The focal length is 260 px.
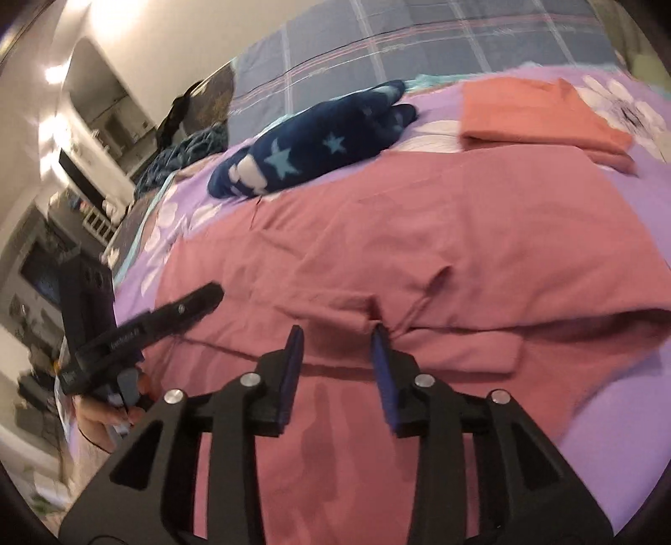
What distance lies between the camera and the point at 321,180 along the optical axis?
0.290 meters

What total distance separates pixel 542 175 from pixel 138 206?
1.138m

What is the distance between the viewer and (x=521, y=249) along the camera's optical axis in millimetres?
112

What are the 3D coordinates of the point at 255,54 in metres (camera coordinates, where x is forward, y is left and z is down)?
(0.750, 0.328, -0.867)

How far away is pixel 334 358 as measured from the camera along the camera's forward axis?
13.6 centimetres

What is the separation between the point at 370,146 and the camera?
0.851 feet

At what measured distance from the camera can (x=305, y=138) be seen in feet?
0.933

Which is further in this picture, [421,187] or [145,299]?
[145,299]

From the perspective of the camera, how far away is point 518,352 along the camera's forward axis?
0.087 meters

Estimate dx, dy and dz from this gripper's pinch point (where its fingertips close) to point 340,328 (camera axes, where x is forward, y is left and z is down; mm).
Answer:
(2, -2, -4)

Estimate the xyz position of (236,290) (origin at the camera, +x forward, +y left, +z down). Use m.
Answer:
(0.220, 0.089, 0.022)

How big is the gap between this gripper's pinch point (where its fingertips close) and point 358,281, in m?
0.036

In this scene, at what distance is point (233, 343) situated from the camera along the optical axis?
0.594 feet

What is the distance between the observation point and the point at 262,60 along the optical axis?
741mm

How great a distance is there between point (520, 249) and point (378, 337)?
0.294 feet

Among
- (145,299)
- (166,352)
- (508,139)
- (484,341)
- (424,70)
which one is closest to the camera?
(484,341)

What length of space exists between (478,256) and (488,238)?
1.3cm

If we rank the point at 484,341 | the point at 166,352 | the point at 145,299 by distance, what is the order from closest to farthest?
the point at 484,341 < the point at 166,352 < the point at 145,299

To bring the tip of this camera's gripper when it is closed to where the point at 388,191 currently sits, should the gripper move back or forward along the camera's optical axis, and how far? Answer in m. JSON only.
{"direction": "forward", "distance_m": 0.063}

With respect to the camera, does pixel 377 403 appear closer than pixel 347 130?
Yes

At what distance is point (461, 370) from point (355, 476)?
7.1 centimetres

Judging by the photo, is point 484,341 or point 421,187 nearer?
point 484,341

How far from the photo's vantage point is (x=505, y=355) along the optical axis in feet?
0.297

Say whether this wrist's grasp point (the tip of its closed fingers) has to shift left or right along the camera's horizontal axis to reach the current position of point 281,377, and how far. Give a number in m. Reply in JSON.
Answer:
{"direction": "left", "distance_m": 0.020}

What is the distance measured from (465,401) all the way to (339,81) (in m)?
0.836

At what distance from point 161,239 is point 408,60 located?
2.826 feet

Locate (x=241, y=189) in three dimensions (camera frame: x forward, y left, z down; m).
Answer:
(0.423, 0.168, -0.136)
